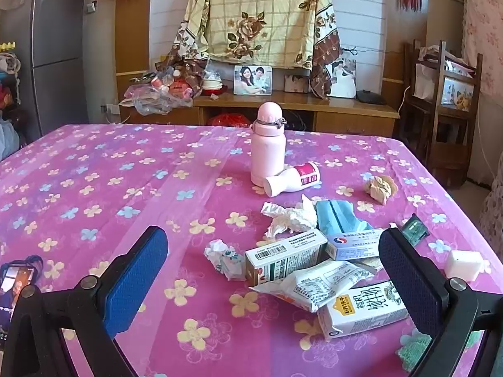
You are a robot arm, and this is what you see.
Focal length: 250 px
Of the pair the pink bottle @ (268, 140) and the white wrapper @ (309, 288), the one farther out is the pink bottle.
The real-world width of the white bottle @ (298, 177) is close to 4.8 cm.
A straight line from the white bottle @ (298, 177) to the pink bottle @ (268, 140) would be 9.1 cm long.
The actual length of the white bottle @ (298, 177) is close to 11.6 cm.
